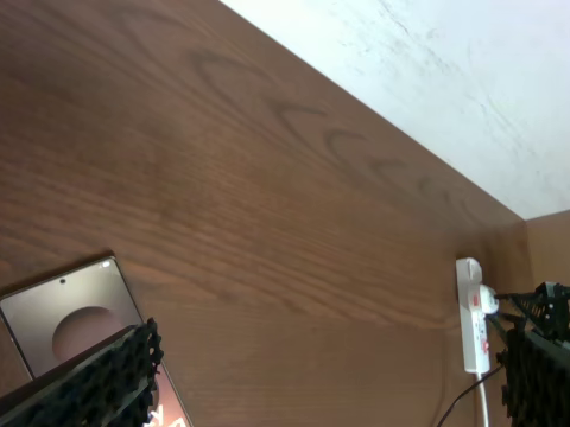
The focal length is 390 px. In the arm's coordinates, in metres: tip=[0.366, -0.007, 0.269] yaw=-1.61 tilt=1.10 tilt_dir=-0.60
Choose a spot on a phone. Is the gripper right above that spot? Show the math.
Phone: pixel (64, 313)
Where the gripper would land: (53, 364)
Gap right in the picture ≈ -0.002 m
Gap up in the picture ≈ 0.036 m
Picture right, in the arm's axes = (cos(yaw), sin(yaw)) = (cos(-1.61), sin(-1.61)) = (-0.039, -0.999)
Picture up, in the arm's axes = (-sin(yaw), cos(yaw)) = (0.999, -0.039)
Move = gap right × picture right + gap up × picture up = -0.002 × (-0.039, -0.999) + 0.036 × (0.999, -0.039) = (0.036, 0.001) m
Goal = tip + move = (0.366, -0.007) + (0.036, 0.001) = (0.402, -0.006) m
Distance to move = √(0.036² + 0.001²) = 0.036 m
Lined up (within 0.02 m)? 0.036 ≥ 0.02, so no
